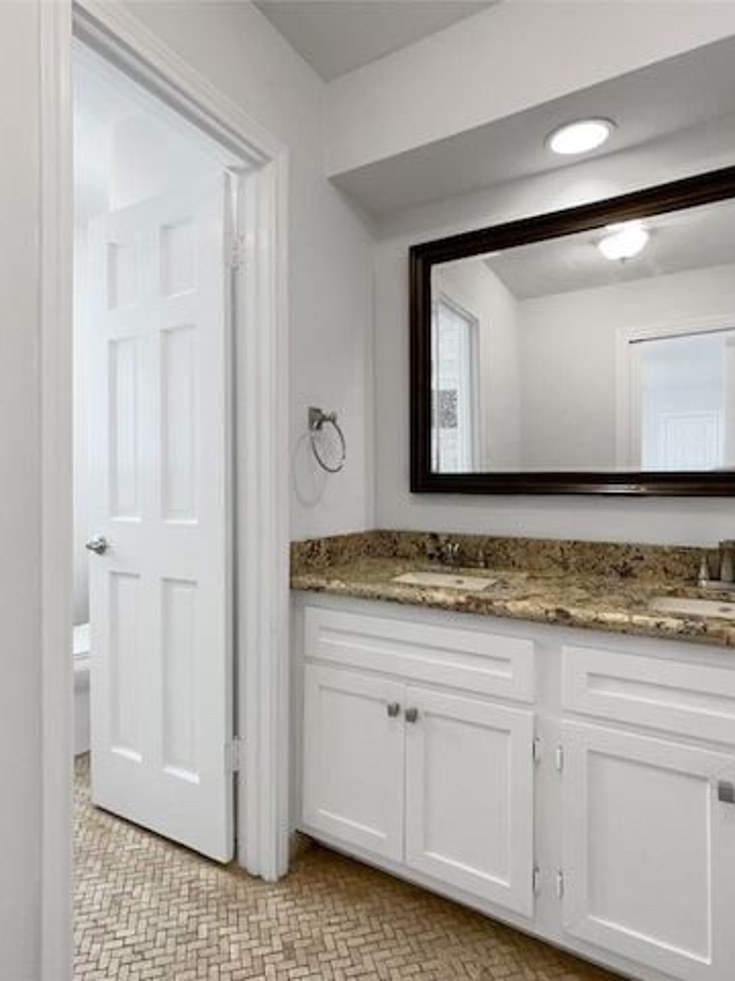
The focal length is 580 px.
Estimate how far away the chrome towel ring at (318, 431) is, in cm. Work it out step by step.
Opposite edges: (321, 407), (331, 474)
Physical size ≈ 21.8 cm
Apparent size = sqrt((331 - 321)^2 + (474 - 407)^2) = 68 px
Distance = focal length * physical size / apparent size = 580 * 21.8 / 68 = 185.9 cm
